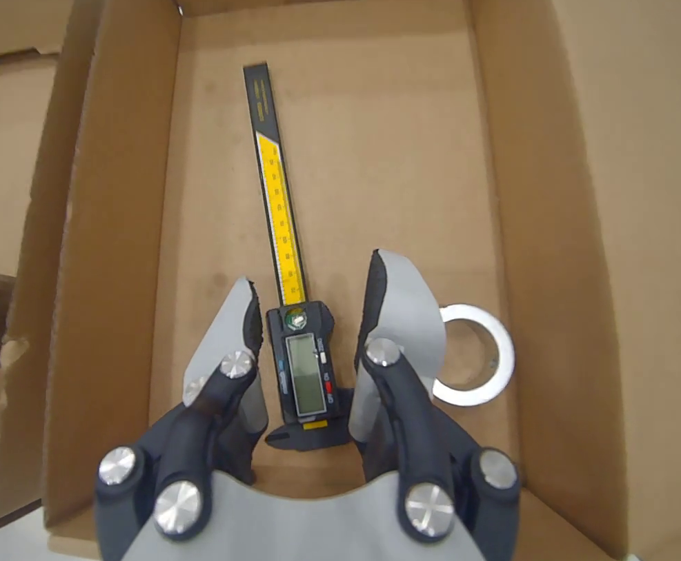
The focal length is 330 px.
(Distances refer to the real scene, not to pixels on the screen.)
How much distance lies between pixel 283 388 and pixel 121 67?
0.612ft

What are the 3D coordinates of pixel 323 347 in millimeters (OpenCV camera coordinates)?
(-8, 32, 160)

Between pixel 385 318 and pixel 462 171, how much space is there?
13.6cm

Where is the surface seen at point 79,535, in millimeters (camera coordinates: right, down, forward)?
(-97, 96, 106)

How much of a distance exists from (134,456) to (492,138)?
22.6 cm

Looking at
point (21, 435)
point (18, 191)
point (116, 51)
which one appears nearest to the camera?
point (21, 435)

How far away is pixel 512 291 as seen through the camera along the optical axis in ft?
0.593

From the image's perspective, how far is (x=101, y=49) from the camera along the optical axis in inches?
5.74

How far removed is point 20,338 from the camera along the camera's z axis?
0.408 ft

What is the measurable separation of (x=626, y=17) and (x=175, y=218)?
259mm

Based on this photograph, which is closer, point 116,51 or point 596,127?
point 596,127

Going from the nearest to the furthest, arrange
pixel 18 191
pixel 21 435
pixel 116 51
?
pixel 21 435 → pixel 116 51 → pixel 18 191

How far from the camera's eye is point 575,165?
0.138 meters

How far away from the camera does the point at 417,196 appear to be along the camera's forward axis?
196 mm

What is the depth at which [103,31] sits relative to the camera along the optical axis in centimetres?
14.8

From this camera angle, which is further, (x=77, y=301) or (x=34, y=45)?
(x=34, y=45)

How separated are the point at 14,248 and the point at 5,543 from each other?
18.4 centimetres

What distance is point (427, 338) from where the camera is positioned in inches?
3.92

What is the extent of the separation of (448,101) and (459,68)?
0.083 feet

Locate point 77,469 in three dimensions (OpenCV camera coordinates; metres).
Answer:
(-0.113, 0.082, 0.125)

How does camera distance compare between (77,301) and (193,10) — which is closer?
(77,301)

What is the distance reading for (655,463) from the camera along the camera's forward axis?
0.113 meters

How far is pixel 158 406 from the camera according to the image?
0.575 ft
